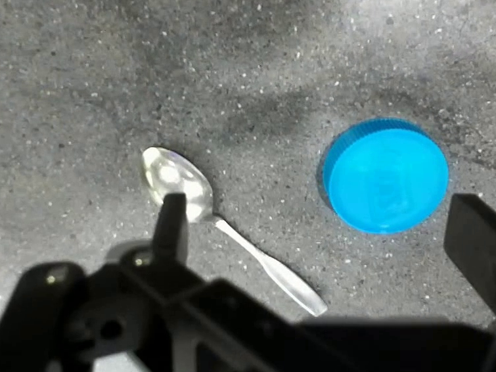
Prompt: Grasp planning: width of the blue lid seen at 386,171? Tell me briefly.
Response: Something like 0.070 m.

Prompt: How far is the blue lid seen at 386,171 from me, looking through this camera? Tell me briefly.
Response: I'd estimate 0.288 m.

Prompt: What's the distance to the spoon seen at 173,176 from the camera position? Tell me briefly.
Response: It's roughly 0.305 m from the lens.

